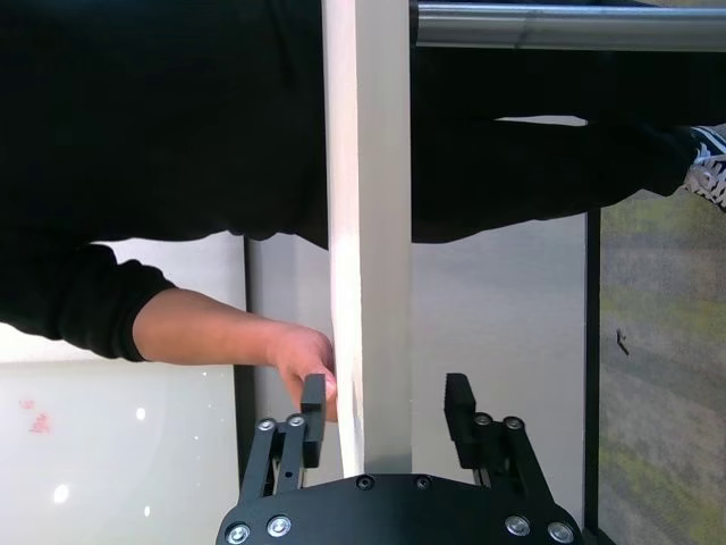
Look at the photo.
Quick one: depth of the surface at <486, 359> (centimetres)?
around 128.0 cm
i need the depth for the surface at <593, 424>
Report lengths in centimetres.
around 131.1 cm
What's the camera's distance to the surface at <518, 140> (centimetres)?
around 60.7 cm
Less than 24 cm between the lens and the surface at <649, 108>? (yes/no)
no
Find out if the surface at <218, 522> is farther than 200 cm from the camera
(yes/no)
no
